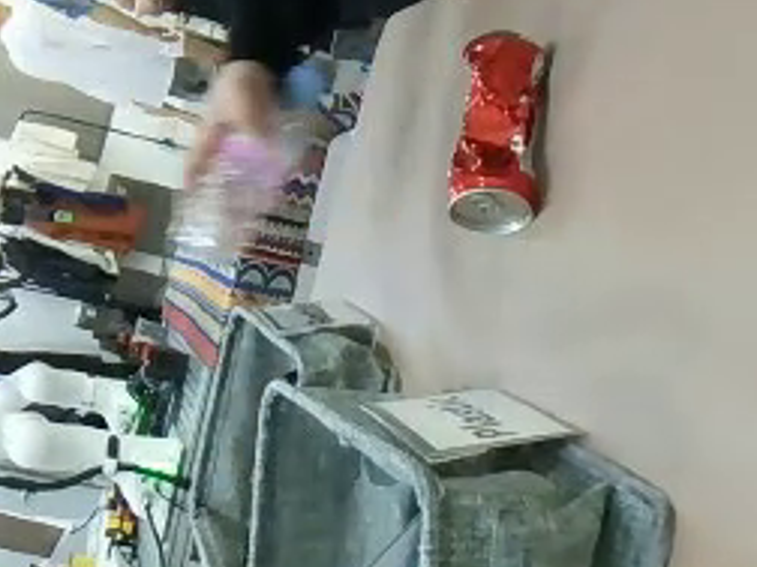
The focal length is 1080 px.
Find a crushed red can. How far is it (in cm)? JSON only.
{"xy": [494, 175], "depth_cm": 62.0}
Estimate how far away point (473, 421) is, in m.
0.556
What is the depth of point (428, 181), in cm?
83.2
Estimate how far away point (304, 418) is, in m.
0.685
